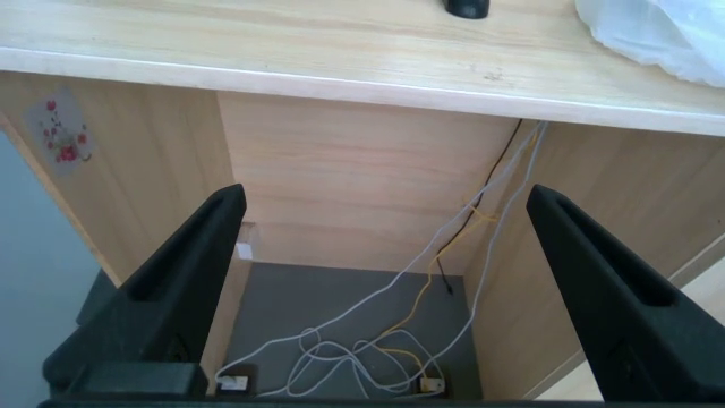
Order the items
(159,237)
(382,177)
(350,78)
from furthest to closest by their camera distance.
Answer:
1. (382,177)
2. (159,237)
3. (350,78)

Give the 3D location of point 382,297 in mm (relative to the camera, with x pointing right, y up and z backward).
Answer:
(60, -286, -1268)

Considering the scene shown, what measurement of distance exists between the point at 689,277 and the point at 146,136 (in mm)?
784

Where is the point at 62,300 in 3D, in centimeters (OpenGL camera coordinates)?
(-84.8, -25.1, -106.8)

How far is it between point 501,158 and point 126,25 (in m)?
0.843

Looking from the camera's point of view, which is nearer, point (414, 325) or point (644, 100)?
point (644, 100)

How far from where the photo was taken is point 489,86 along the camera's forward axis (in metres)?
0.299

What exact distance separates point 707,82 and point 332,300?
1.081m

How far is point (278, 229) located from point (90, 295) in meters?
0.559

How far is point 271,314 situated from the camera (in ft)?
3.972

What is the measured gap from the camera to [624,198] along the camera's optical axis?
0.625 m

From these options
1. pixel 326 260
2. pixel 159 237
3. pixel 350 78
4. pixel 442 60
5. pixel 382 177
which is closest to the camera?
pixel 350 78

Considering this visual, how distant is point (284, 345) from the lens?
1150 millimetres

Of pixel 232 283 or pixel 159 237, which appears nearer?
pixel 159 237

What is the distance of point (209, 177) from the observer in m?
0.843

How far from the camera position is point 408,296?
1272 millimetres

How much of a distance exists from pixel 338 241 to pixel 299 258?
0.169 meters

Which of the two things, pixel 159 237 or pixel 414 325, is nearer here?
pixel 159 237

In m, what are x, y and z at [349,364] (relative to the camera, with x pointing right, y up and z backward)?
(-0.044, -0.451, -1.125)

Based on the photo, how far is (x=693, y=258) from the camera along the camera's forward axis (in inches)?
19.45

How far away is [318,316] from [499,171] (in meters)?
0.696

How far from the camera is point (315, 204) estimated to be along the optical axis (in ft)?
3.619

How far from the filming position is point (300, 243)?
48.62 inches
